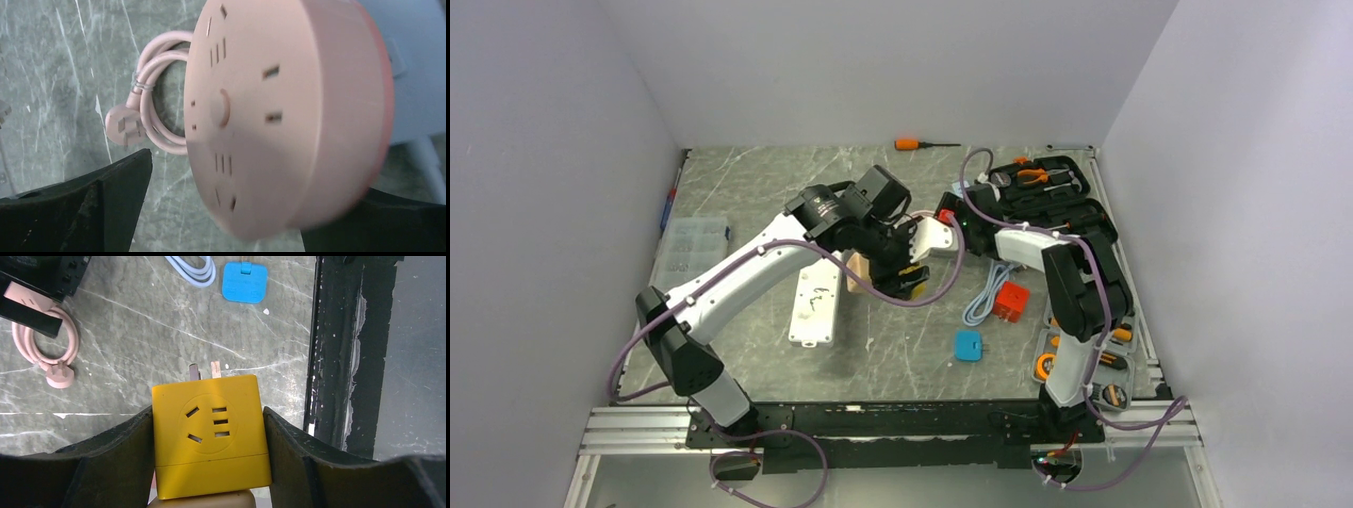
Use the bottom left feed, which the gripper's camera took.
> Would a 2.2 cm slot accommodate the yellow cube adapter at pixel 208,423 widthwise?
No
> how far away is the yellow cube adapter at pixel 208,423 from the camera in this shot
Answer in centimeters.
It's about 11.6 cm away.
